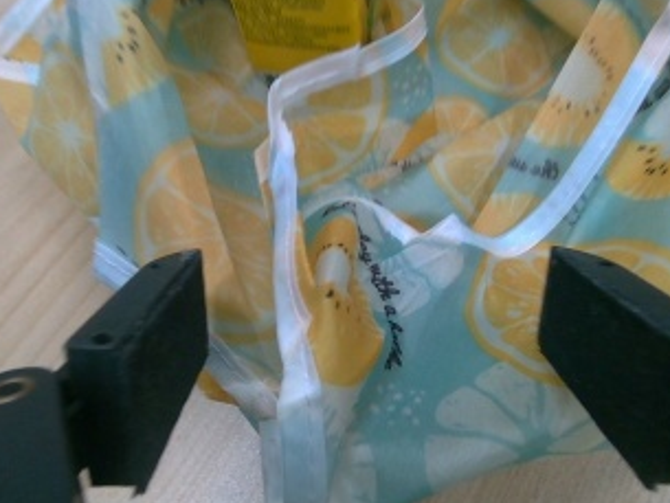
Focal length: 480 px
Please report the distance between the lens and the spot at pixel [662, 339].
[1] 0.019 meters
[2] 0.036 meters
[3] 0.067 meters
[3]
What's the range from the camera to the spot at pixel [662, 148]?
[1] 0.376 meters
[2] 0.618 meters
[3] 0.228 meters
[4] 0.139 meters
[4]
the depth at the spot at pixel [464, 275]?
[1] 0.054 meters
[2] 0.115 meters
[2]
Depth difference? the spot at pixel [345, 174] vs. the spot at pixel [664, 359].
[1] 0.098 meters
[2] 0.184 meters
[1]
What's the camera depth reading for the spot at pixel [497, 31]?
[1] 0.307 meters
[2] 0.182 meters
[2]
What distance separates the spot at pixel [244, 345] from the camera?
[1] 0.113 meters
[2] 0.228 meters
[1]
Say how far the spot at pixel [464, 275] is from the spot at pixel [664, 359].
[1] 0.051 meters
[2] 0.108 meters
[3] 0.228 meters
[1]
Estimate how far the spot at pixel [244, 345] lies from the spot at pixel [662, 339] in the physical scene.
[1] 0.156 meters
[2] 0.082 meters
[2]
